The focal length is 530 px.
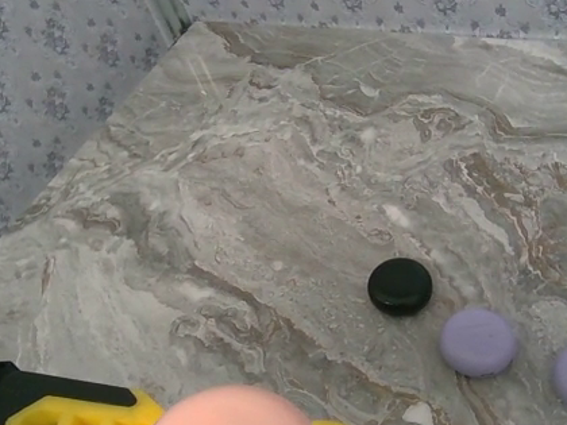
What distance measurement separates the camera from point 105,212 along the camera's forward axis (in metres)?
0.591

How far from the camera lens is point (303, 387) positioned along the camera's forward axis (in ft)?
1.290

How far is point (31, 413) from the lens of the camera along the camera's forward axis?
0.457ft

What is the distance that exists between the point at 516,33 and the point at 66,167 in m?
0.551

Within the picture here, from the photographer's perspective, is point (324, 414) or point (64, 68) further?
point (64, 68)

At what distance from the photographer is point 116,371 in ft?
1.479

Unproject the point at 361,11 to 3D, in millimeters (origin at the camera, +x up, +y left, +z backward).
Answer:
(248, -95, -676)

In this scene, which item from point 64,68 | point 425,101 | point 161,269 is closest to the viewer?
point 161,269

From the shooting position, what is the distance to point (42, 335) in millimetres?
503

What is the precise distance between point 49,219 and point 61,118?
186mm

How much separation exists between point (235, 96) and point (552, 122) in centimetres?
35.0

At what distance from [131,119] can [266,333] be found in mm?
391

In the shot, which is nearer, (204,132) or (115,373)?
(115,373)

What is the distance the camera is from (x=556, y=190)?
1.447 feet

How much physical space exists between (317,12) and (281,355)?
480 millimetres

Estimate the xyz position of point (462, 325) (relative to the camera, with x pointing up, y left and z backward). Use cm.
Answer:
(-8.0, -12.6, -37.0)

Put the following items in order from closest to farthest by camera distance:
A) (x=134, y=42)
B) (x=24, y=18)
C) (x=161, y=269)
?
(x=161, y=269) < (x=24, y=18) < (x=134, y=42)

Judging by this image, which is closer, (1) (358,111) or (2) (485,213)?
(2) (485,213)

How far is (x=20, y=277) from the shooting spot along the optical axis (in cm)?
56.5

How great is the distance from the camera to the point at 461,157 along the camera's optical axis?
0.494 m

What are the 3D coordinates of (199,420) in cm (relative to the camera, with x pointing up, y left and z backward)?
(-5.0, 2.0, -12.2)

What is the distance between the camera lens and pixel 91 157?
669 mm

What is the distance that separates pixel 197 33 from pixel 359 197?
0.428m
